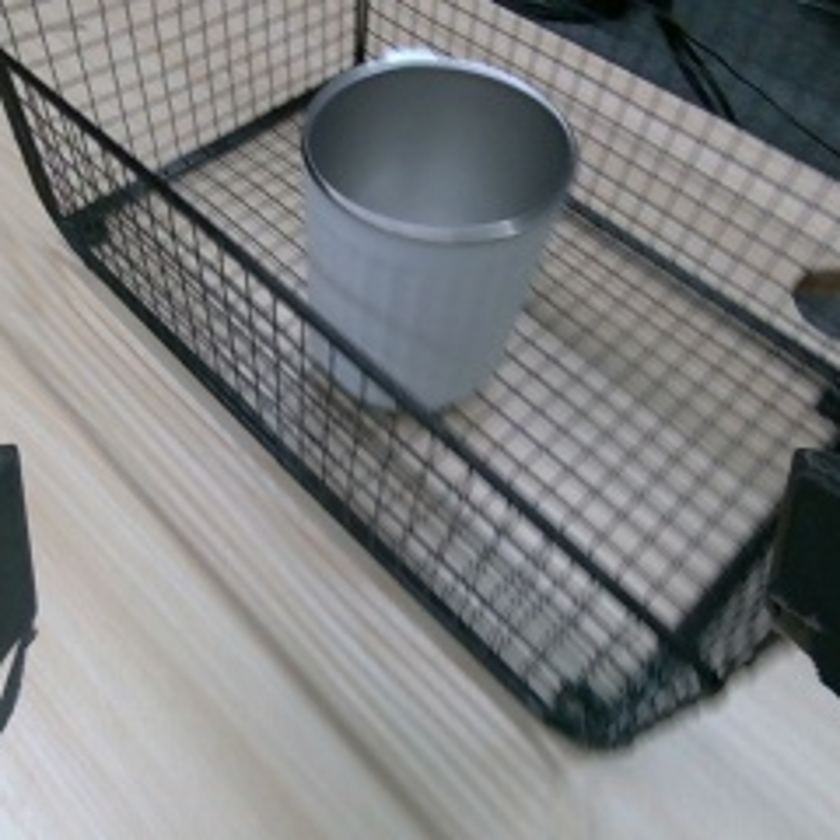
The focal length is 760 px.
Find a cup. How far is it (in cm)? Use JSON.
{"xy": [432, 264], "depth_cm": 22.2}
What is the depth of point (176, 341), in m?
0.327
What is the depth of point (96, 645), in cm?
26.1
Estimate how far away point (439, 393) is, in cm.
28.4
